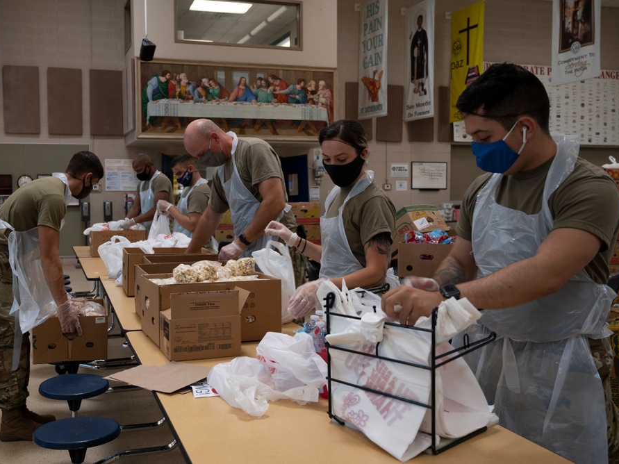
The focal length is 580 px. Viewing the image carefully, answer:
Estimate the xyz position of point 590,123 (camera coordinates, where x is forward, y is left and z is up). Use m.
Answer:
(12.34, -5.93, 2.30)

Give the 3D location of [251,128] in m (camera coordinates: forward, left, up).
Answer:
(9.20, 0.92, 1.66)

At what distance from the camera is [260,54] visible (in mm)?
9155

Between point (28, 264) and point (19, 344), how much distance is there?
458 millimetres

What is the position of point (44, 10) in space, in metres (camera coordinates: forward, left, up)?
(9.60, 4.45, 3.72)

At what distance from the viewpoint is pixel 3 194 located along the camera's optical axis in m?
9.66

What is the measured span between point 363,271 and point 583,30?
6.90 meters

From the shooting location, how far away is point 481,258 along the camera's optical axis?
1.74 m

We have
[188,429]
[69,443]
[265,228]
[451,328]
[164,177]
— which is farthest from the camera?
[164,177]

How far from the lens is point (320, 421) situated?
4.87 feet

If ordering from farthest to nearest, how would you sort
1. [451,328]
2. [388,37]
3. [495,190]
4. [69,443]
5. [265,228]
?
[388,37], [265,228], [69,443], [495,190], [451,328]

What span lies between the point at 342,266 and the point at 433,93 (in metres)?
8.81

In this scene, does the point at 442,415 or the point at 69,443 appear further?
the point at 69,443

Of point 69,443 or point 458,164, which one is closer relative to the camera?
point 69,443

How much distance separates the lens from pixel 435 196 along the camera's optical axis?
1186cm

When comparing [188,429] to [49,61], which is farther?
[49,61]

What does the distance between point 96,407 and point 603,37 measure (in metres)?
12.8

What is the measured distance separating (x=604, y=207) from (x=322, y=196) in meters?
9.93

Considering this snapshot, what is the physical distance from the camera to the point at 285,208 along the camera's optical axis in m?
3.49

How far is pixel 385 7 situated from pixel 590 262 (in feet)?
29.6

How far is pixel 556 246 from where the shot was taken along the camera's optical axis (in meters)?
1.41

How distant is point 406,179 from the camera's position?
11.7 meters

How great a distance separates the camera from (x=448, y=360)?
125 centimetres
